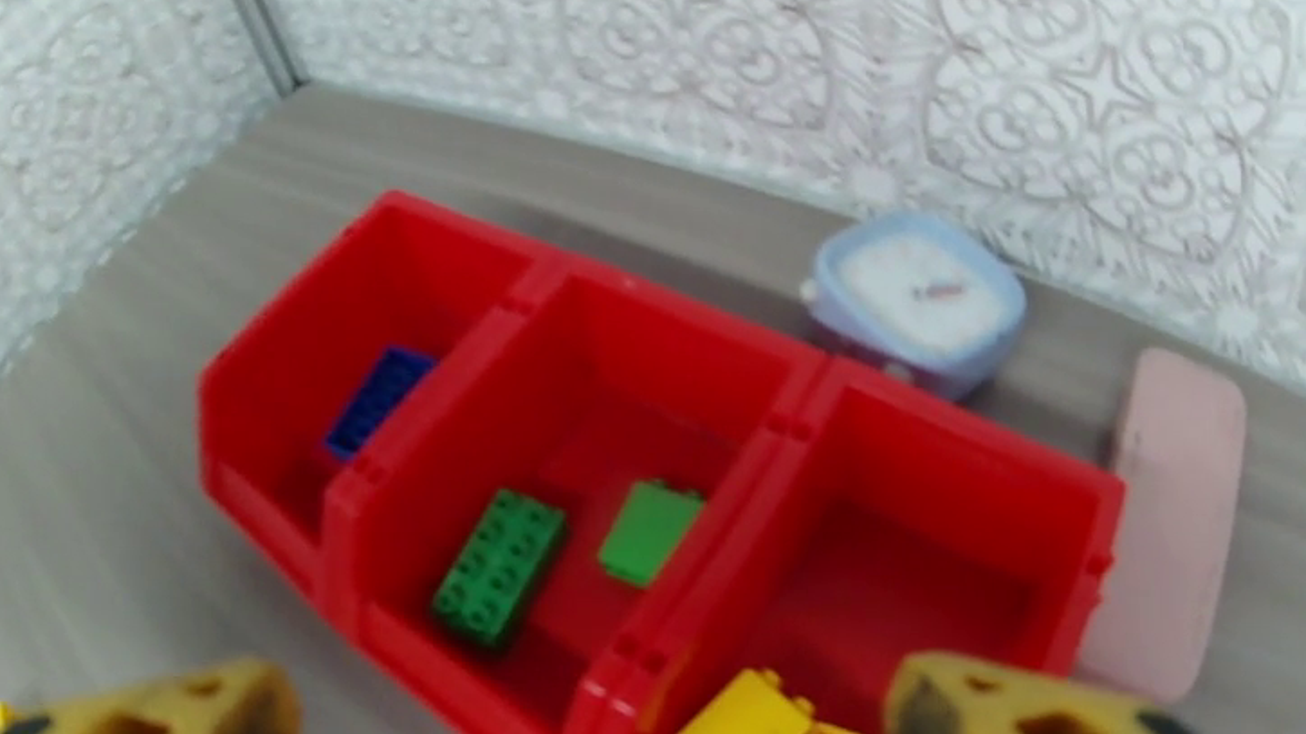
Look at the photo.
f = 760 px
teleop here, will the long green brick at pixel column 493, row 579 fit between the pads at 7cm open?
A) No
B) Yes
B
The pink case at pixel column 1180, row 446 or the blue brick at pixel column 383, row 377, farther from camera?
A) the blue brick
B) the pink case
A
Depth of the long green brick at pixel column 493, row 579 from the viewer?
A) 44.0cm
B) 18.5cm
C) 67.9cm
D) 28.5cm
D
